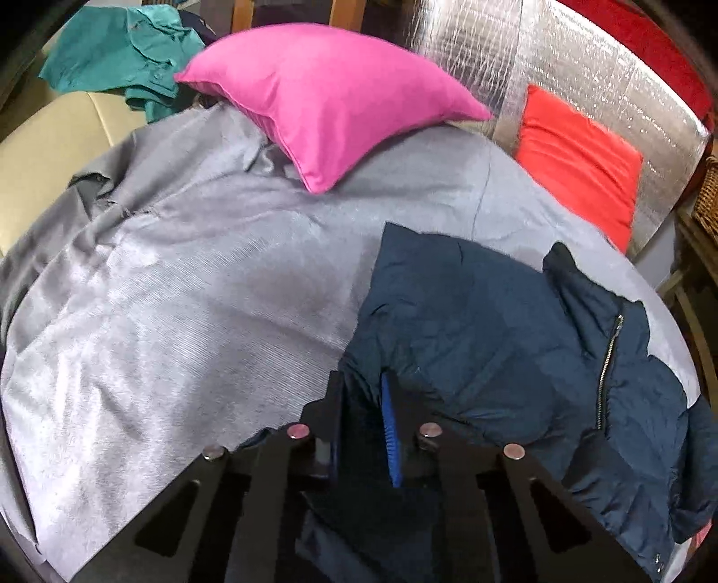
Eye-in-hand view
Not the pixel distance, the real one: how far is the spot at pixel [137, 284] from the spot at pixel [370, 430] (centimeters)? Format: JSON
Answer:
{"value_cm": 22.7}
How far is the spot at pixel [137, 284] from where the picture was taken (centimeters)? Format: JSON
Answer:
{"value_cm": 18.6}
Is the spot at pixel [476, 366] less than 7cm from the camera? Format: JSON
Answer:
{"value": false}
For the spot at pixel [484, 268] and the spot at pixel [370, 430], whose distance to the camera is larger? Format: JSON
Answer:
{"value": "spot at pixel [484, 268]"}
